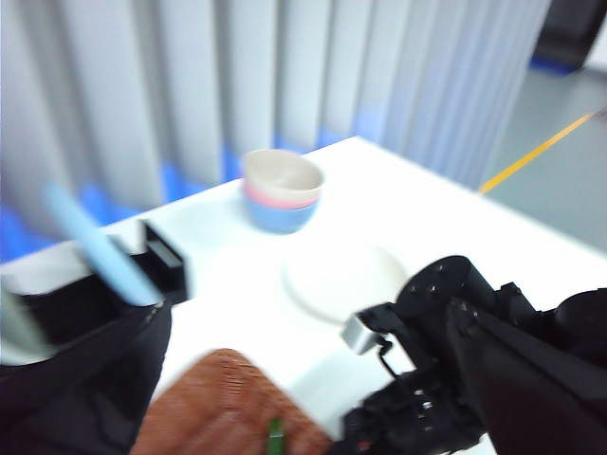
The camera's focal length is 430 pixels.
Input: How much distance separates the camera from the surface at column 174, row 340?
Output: Roughly 0.573 meters.
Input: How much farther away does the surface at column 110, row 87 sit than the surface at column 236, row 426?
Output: Roughly 0.199 meters.
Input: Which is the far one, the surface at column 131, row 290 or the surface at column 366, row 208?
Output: The surface at column 366, row 208.
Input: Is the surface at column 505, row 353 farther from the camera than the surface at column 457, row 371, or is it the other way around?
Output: The surface at column 457, row 371.
